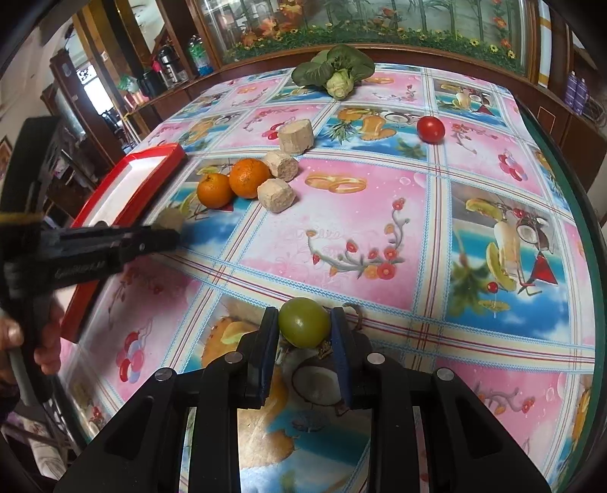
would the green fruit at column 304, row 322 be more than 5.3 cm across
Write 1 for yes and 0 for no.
0
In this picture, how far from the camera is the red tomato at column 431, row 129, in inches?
About 7.3 in.
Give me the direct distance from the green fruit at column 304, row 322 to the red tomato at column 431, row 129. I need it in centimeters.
About 21.8 cm.
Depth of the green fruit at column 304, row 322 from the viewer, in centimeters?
About 10.6 cm.
